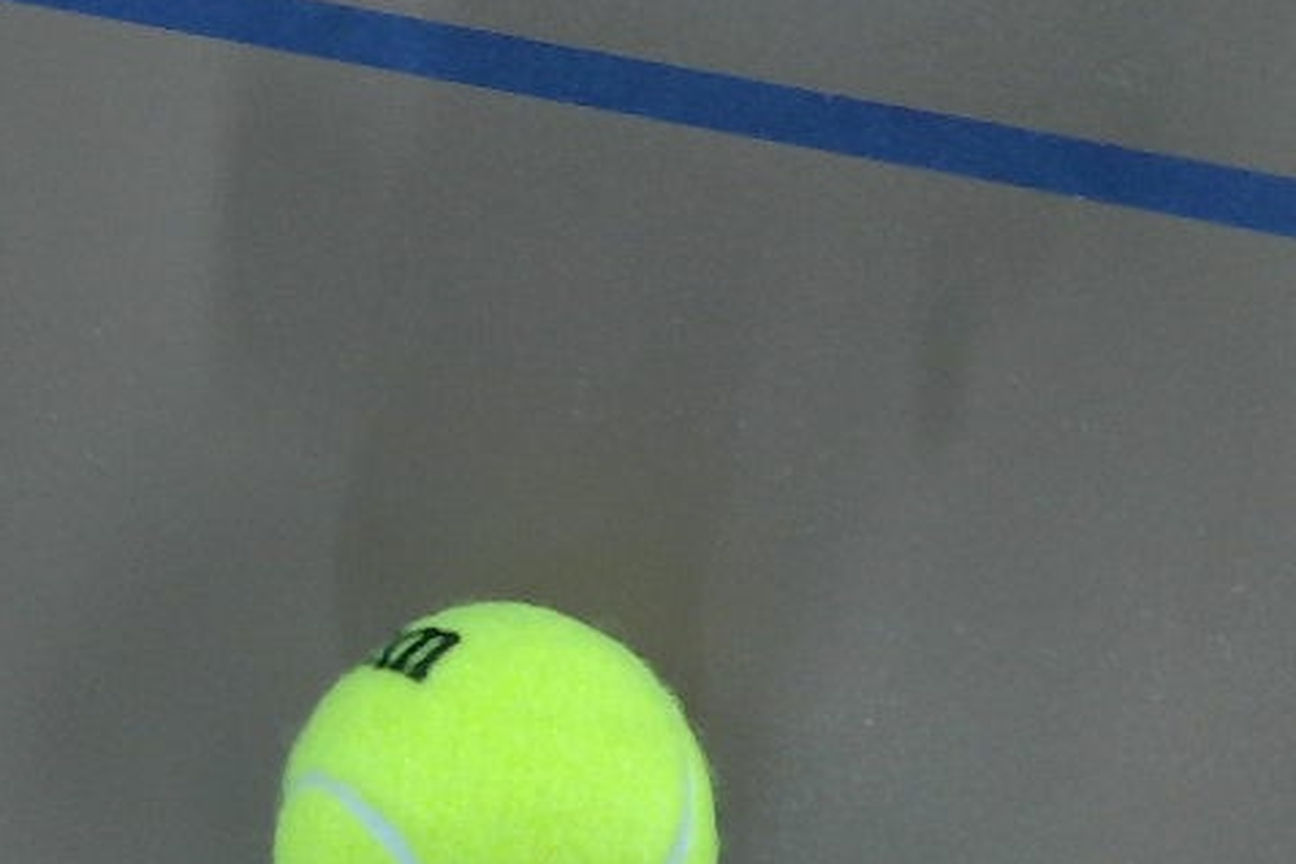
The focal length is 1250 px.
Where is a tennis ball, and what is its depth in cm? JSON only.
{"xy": [498, 775], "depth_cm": 17.4}
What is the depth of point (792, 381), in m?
0.23
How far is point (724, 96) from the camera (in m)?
0.22
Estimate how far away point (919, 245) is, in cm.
22.3
